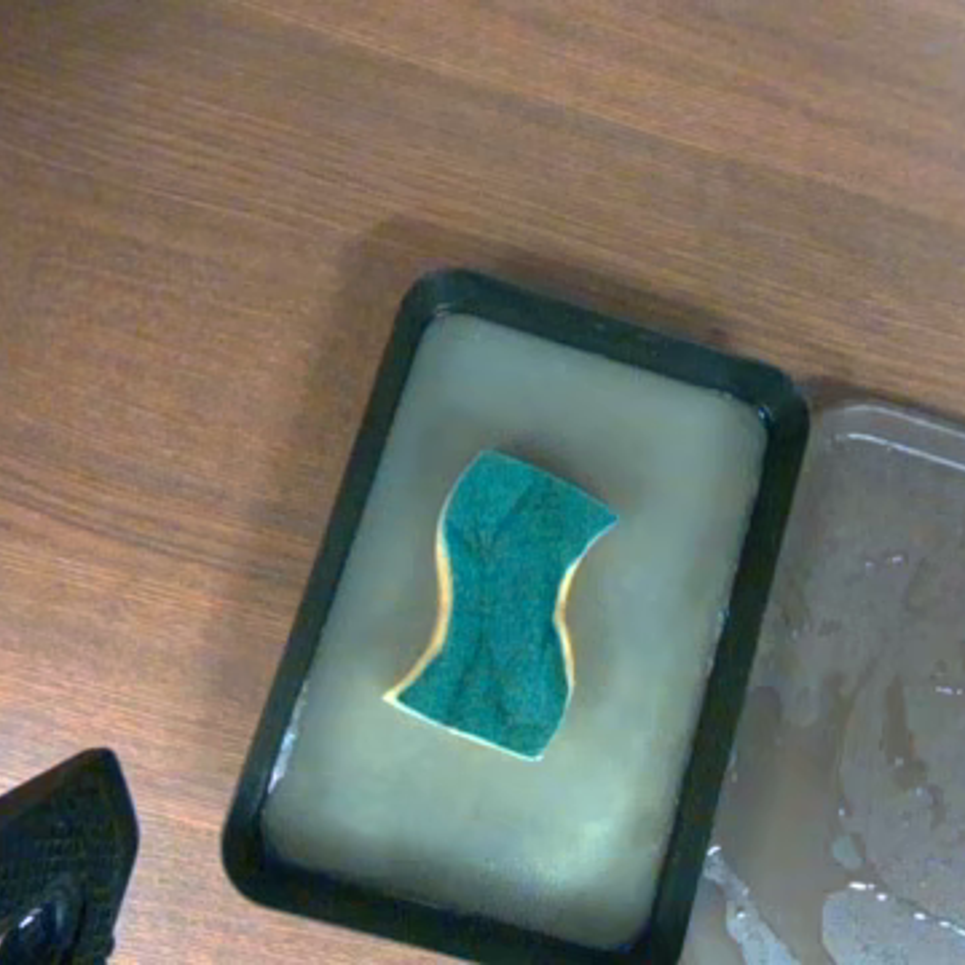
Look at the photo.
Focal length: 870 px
| the narrow dark tray at (282, 885) offset from gripper (L/R) | Left: 11.6 centimetres. |
| remaining TCP advance to the narrow dark tray at (282, 885) | 17.3 centimetres. |
| Image vertical correction to aim the jaws at the narrow dark tray at (282, 885) | Down. |
